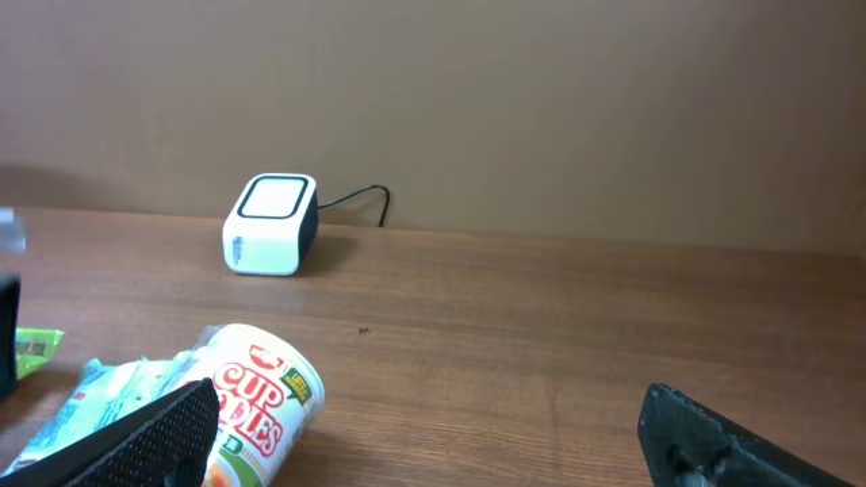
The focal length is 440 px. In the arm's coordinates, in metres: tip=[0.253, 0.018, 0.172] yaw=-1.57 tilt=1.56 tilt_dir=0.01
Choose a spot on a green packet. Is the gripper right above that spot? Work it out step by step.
Green packet: at (37, 342)
Where the gripper would land: below the picture
Offset right in the picture ≈ -0.323 m
Offset up in the picture ≈ 0.214 m
Picture right, in the arm's axes = (cos(yaw), sin(yaw)) = (cos(-1.57), sin(-1.57)) = (0.001, -1.000)
Picture up, in the arm's axes = (-sin(yaw), cos(yaw)) = (1.000, 0.001)
Move = offset right · picture right + offset up · picture up = -0.323 · (0.001, -1.000) + 0.214 · (1.000, 0.001) = (0.214, 0.323) m
Target = tip + move = (0.253, 0.018) + (0.214, 0.323) = (0.467, 0.341) m
Distance to move = √(0.214² + 0.323²) = 0.387 m
Lined up (within 0.02 m)? 0.387 ≥ 0.02, so no
